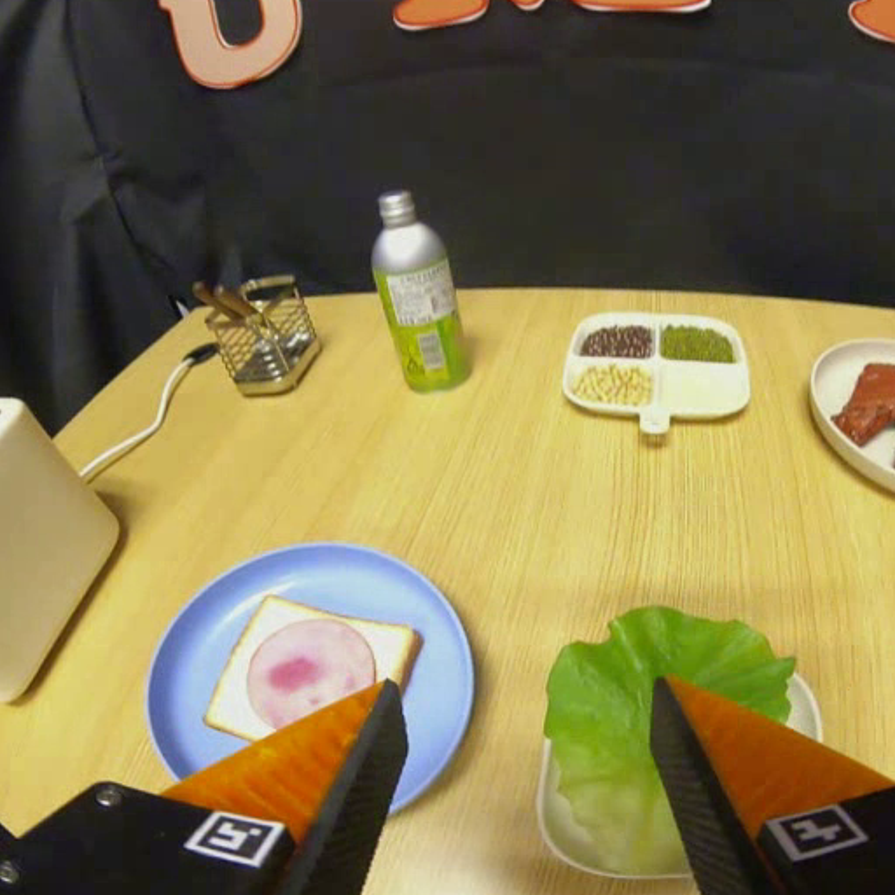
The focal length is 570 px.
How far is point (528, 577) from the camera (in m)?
0.354
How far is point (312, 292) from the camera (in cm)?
91.3
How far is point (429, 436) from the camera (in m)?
0.475
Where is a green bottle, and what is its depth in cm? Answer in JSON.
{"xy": [409, 249], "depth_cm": 42.0}
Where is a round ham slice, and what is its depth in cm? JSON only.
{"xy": [308, 665], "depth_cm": 28.0}
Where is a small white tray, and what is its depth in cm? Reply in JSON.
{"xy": [703, 388], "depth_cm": 45.3}
